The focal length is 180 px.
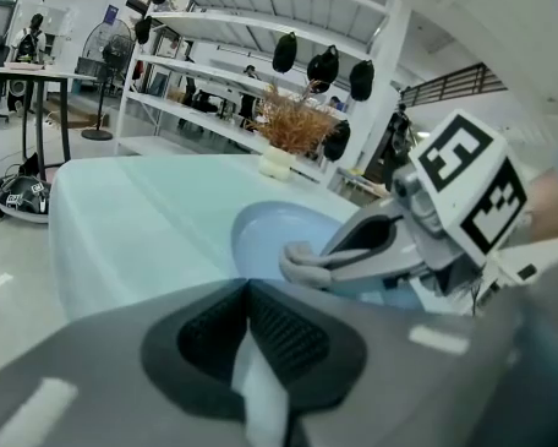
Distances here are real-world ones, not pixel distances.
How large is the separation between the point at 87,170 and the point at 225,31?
67.54 inches

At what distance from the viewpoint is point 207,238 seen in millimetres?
195

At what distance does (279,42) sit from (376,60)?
634 mm

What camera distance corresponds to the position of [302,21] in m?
1.122

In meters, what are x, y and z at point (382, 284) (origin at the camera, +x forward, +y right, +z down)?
(0.160, 0.092, 0.056)

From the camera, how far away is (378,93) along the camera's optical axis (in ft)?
4.206

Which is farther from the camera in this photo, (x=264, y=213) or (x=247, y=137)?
(x=247, y=137)

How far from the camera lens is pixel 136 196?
0.183 meters

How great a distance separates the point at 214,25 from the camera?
870mm

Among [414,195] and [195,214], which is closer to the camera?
[414,195]

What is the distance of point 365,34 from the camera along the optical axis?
105.2 centimetres

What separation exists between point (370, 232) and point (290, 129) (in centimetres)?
32.6

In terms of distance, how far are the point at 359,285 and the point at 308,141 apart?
0.379m

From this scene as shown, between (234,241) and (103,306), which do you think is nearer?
(103,306)

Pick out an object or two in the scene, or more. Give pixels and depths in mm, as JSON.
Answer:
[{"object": "plate", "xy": [271, 228], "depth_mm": 248}]

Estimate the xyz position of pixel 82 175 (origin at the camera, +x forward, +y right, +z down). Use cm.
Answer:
(14.8, -24.6, -4.9)

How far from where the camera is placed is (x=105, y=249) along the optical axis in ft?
0.384

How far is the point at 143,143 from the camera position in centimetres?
140.1
